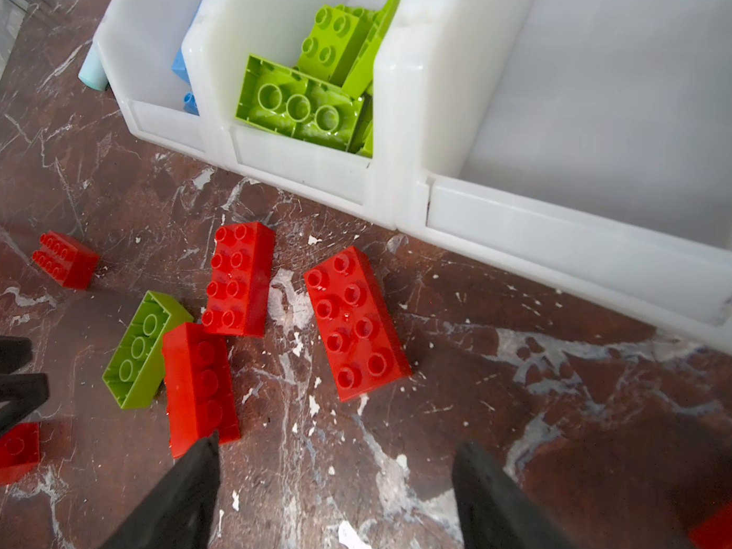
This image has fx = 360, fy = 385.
<question>Along the tool's pointing axis, how far past the tip is the lime green brick @ (289, 103)? Round it.</question>
<answer>0.14 m</answer>
<question>how far should the hand go to the side and up or down to be in front of the lime green brick @ (289, 103)
Round it.</question>
<answer>0.02 m to the left and 0.07 m up</answer>
<question>In this wrist-cam shot, is the red lego @ (366, 355) right of the fingers? Yes or no?</question>
<answer>Yes</answer>
<question>How far is the green lego @ (135, 371) from the end of the gripper fingers? Round it.</question>
<answer>0.19 m</answer>
<question>Please estimate how far the red lego @ (366, 355) lies ahead of the gripper tips along its pointing axis. Round it.</question>
<answer>0.06 m</answer>
